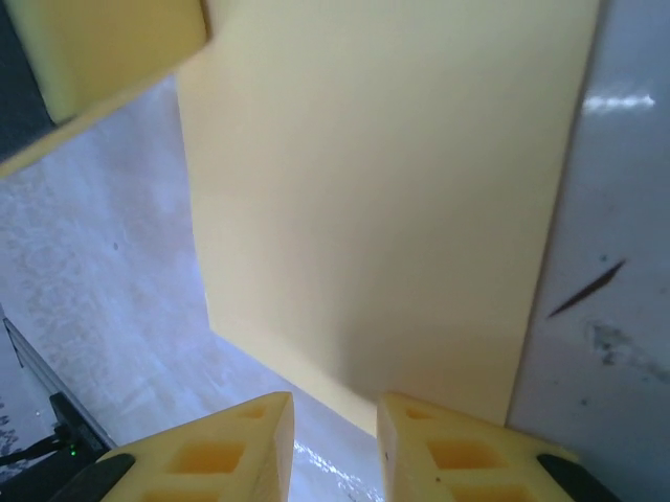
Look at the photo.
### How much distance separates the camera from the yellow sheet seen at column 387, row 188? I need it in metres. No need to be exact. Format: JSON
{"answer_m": 0.08}

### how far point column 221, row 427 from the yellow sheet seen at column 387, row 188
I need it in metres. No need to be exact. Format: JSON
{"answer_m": 0.05}

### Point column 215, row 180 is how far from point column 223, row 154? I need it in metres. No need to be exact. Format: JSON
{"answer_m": 0.01}

